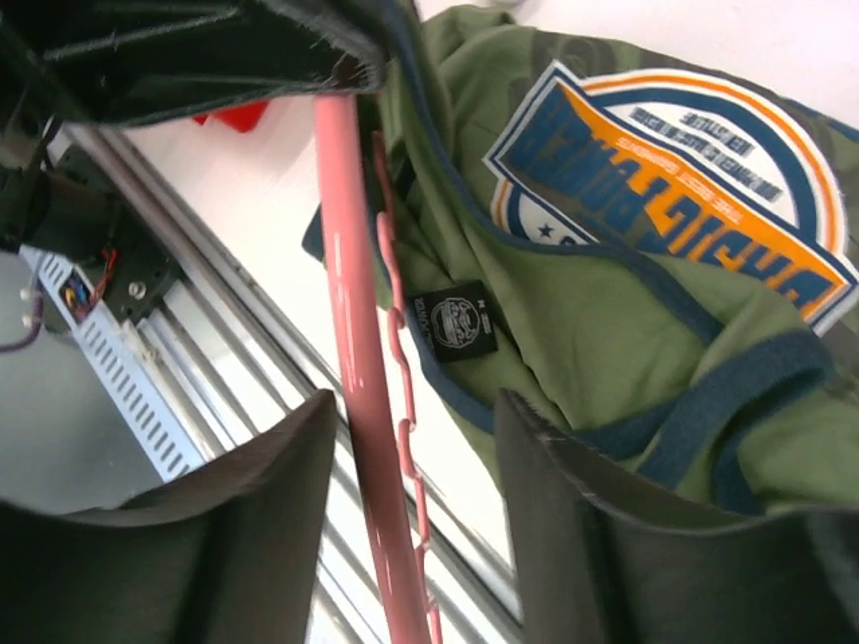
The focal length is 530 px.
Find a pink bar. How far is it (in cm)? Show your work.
Location: (338, 150)
Opposite edges: (341, 374), (383, 368)
Span in the image = sqrt((383 - 341)^2 + (374 - 368)^2) = 42 px
True span ≈ 1.1 cm
Distance = focal length * true span / span in the image = 530 * 1.1 / 42 = 13.9 cm
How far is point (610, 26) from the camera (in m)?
0.313
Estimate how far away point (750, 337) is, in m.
0.194
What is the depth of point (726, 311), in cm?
20.9
